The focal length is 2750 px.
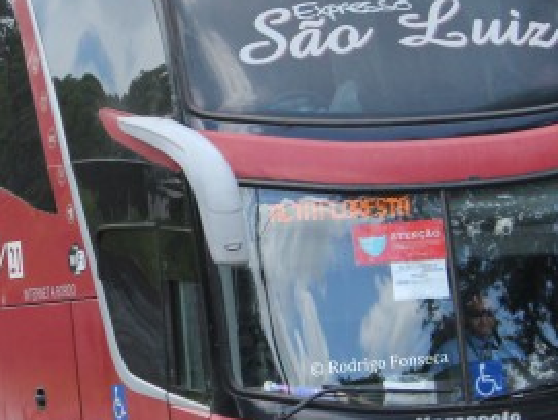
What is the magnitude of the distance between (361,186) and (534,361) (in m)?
1.36

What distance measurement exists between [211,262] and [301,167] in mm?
711

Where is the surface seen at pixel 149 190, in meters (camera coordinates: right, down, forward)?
(-0.73, -0.11, 15.47)

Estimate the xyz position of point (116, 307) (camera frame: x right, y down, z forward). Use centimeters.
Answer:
(-94, 57, 1592)

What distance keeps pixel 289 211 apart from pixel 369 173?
19.2 inches

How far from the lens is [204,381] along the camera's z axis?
15.1 metres

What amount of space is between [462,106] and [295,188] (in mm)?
1145

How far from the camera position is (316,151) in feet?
49.3

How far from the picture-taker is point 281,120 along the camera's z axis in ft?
49.6

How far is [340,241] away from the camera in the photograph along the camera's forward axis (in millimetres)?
14969

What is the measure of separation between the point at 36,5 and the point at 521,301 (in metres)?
3.71

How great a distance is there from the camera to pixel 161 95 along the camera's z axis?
1540cm

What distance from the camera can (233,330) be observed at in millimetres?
14880

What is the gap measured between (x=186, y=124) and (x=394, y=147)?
1146 millimetres

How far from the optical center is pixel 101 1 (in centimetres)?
1617

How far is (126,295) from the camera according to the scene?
15805 mm

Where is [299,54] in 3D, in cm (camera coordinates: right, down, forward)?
(11, -86, 1535)

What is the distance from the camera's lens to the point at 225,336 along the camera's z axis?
1490cm
